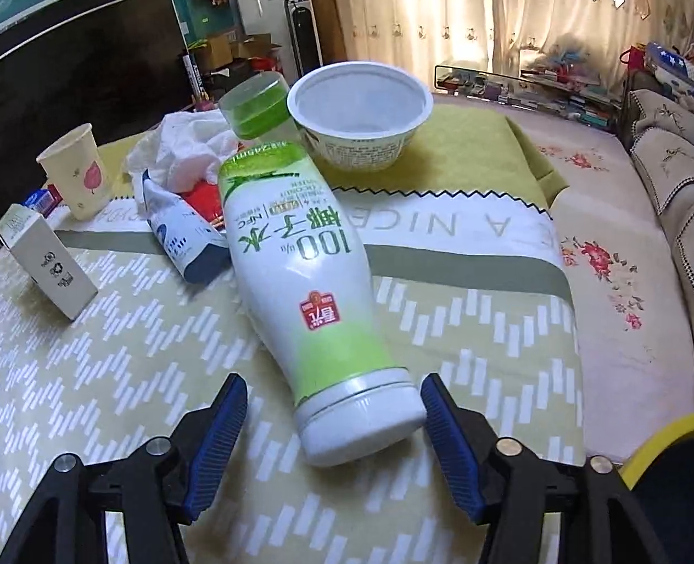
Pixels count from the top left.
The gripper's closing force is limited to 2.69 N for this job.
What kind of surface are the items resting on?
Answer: They are on a surface covered with a patterned cloth in pale green, grey and white.
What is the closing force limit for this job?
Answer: 2.69 N
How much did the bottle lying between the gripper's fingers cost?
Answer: The photo doesn't show a price, so I can't tell what it cost.
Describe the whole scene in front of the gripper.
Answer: A white and green bottle lies on a patterned cloth with its cap toward a black two-fingered gripper. Behind it are a white bowl, a paper cup, crumpled tissue and a few small packages. The background shows a living space with a dark screen, curtains and a sofa.
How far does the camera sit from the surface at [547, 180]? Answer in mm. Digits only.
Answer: 291
